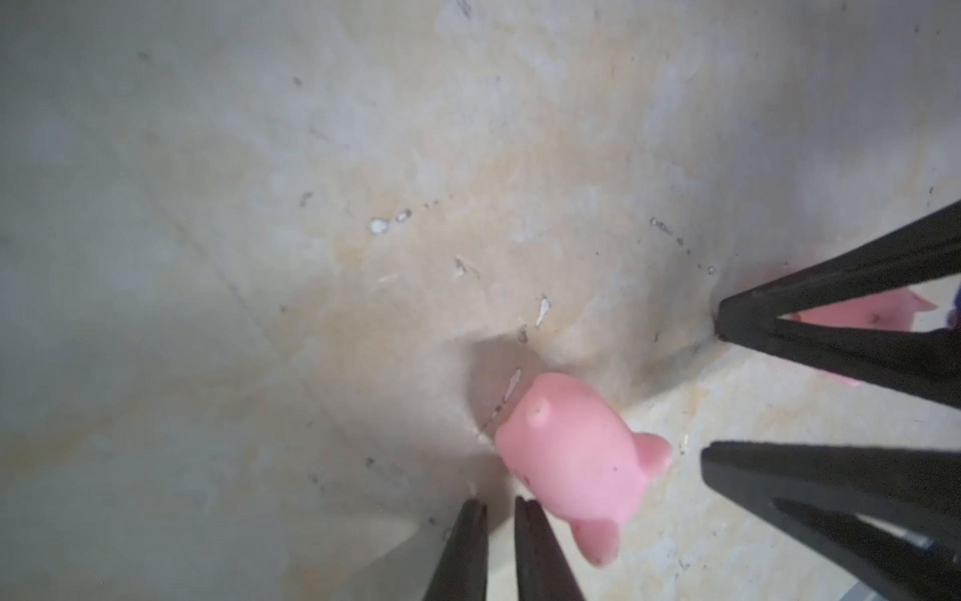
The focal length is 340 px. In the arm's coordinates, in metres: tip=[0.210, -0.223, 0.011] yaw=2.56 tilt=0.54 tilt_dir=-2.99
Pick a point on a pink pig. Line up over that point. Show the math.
Pink pig: pixel (585, 464)
Spot straight below the gripper: (489, 504)
Offset right in the image ≈ 0.010 m
Offset up in the image ≈ 0.022 m
Image right, in the arm's axes = (cos(yaw), sin(yaw)) = (cos(2.56), sin(2.56)) = (-0.836, 0.549)
Image up, in the arm's axes = (-sin(yaw), cos(yaw)) = (-0.549, -0.836)
Move = offset right × image right + offset up × image up = 0.010 × (-0.836, 0.549) + 0.022 × (-0.549, -0.836) = (-0.020, -0.013) m
New position = tip + move = (0.210, -0.223) + (-0.020, -0.013) = (0.190, -0.236) m
Length of the move = √((-0.020)² + (-0.013)²) = 0.024 m
Lined up to begin with (within 0.02 m)? 0.024 ≥ 0.02, so no
